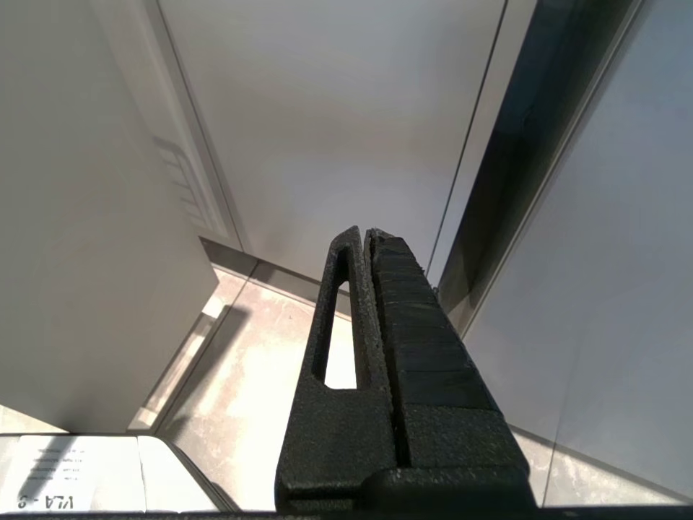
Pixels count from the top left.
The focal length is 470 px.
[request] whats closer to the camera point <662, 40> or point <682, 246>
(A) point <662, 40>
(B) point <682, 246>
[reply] (A)
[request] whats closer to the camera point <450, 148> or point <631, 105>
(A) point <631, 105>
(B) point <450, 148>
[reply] (A)
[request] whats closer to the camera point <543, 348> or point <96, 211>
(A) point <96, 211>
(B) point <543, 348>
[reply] (A)
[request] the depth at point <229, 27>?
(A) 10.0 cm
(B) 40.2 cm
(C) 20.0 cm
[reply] (B)
